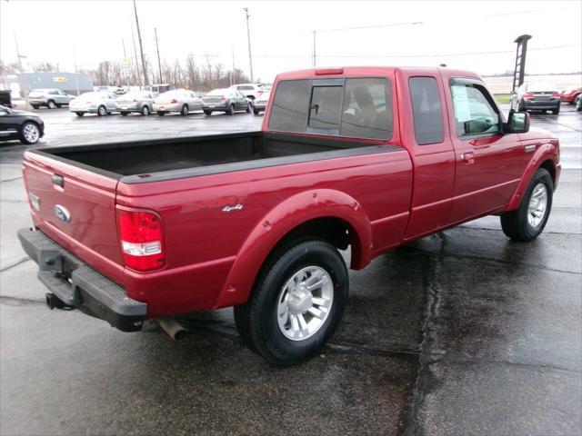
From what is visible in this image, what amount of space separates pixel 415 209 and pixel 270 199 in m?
1.54

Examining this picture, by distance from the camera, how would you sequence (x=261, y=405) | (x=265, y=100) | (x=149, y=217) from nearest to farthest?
(x=149, y=217) < (x=261, y=405) < (x=265, y=100)

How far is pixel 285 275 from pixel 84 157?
209cm

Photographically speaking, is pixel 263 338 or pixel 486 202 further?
pixel 486 202

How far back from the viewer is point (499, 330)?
3.68 metres

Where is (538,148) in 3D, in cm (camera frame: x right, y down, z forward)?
(273, -77, 528)

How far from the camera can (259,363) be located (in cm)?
328

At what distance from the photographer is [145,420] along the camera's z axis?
270 centimetres

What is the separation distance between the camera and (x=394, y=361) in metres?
3.27

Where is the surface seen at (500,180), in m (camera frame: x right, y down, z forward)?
(2.09, -0.38, 4.78)

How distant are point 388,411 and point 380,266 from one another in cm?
236

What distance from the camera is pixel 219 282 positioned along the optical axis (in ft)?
8.92

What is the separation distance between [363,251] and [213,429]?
1594 mm

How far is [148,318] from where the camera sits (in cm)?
257

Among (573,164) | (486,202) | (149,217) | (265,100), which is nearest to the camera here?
(149,217)

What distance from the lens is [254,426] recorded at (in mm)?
2656

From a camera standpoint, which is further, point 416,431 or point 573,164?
point 573,164

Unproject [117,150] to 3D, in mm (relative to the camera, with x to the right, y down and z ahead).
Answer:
(-1509, -590, 4184)

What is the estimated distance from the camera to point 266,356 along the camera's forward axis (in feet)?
10.1

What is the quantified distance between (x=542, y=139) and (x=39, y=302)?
537 centimetres

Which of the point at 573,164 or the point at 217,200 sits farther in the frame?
the point at 573,164

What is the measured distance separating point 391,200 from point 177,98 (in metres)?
28.6

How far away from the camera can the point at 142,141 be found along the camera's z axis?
169 inches
